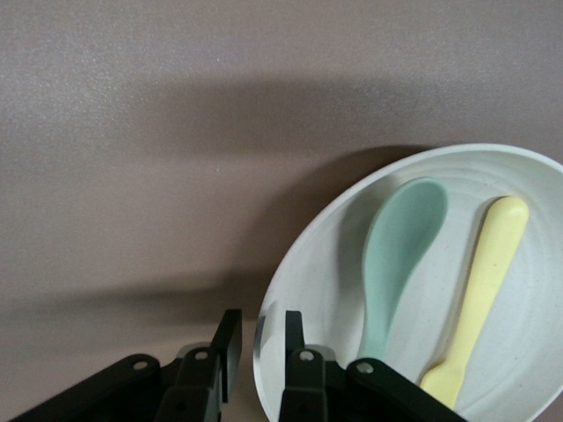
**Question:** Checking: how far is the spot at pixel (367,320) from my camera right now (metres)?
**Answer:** I'd say 0.172 m.

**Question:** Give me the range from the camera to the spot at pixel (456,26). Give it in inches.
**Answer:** The depth is 6.1 in.

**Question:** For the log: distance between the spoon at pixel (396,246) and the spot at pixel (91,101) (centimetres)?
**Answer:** ~14.7 cm

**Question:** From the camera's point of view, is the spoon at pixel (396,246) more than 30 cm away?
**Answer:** Nope

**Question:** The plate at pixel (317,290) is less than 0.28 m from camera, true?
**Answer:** Yep

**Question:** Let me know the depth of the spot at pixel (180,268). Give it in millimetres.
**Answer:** The depth is 165 mm.

